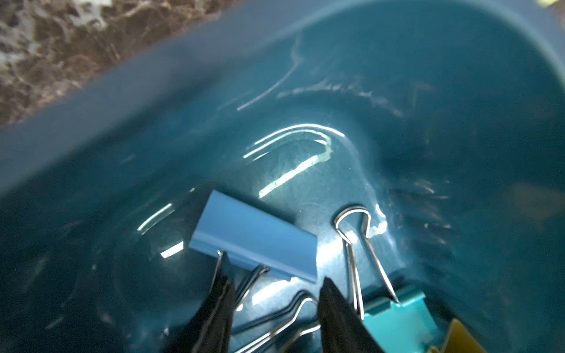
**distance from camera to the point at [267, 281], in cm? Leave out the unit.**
9.6

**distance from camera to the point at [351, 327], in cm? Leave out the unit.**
6.5

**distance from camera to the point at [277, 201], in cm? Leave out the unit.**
9.4

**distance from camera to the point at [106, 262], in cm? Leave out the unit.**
8.6

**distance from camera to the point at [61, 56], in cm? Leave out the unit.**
7.4

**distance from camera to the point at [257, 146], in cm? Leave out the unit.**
9.0

